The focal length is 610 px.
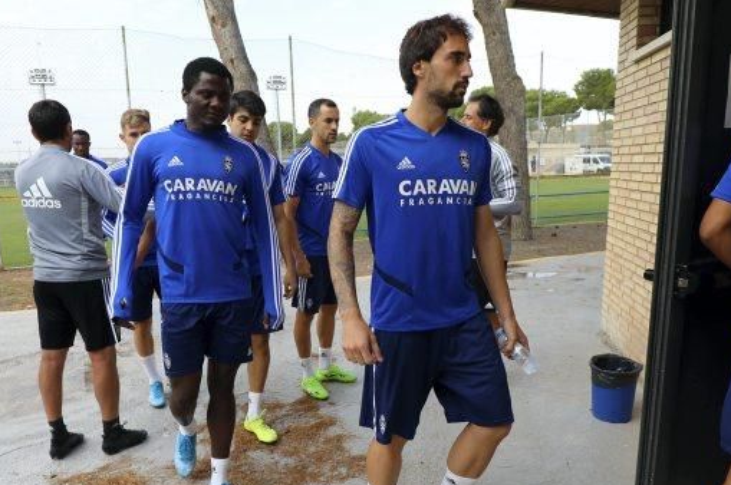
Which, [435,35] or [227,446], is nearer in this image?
[435,35]

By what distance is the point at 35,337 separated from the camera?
233 inches

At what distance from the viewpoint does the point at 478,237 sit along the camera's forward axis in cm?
246

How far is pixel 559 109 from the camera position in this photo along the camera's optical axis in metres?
61.3

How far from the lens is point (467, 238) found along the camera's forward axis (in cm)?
230

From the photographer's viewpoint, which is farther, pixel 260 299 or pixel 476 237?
pixel 260 299

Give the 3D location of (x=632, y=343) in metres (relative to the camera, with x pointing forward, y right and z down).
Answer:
(4.66, 2.13, 0.80)

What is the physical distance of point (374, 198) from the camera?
2.26 m

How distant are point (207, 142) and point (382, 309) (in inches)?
49.5

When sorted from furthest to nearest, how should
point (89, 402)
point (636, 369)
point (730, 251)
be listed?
point (89, 402)
point (636, 369)
point (730, 251)

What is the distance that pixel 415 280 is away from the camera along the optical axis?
2.22 metres

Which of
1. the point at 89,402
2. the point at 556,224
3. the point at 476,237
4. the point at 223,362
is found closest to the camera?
the point at 476,237

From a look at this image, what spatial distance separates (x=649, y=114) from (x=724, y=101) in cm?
242

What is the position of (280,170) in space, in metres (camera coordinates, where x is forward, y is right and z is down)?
(3.69, -0.50, -0.42)

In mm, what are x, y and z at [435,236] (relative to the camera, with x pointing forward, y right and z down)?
(2223, 262, -21)

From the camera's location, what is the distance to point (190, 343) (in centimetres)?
287

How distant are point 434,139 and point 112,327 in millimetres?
2287

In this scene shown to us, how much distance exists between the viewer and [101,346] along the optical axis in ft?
11.5

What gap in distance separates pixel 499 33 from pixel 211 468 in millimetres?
9988

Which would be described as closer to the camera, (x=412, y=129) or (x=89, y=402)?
(x=412, y=129)

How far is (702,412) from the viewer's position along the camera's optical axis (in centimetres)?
228

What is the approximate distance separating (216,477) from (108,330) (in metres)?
1.12

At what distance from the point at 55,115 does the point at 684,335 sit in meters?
3.24
